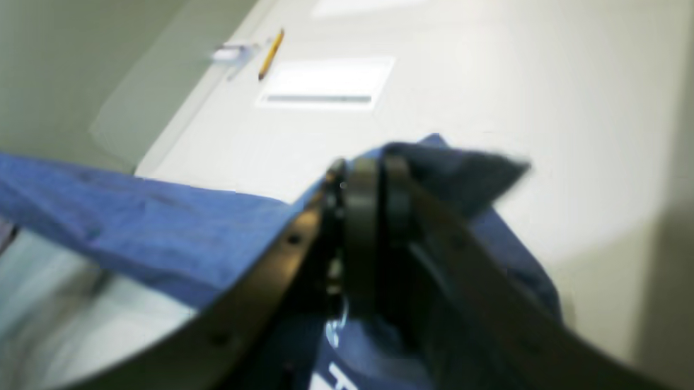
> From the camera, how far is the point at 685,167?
29.6 centimetres.
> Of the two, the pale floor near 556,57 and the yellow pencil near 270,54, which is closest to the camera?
The pale floor.
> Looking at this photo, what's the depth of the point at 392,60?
53.1 centimetres.
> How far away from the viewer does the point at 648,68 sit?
35.6 centimetres.
